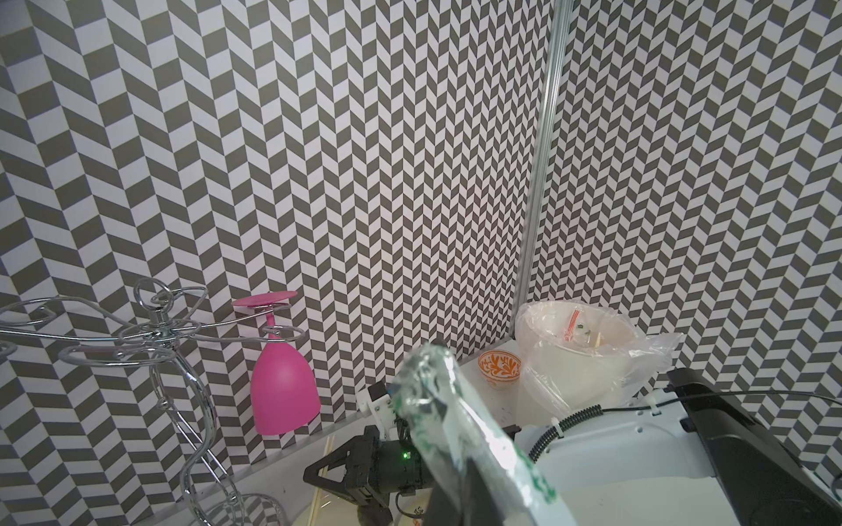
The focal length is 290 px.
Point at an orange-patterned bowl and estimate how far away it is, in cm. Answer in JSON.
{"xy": [498, 364], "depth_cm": 72.7}
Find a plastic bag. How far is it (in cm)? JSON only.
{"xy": [589, 358], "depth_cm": 42.7}
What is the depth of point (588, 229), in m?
0.721
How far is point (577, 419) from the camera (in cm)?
30.7
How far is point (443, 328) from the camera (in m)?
0.731
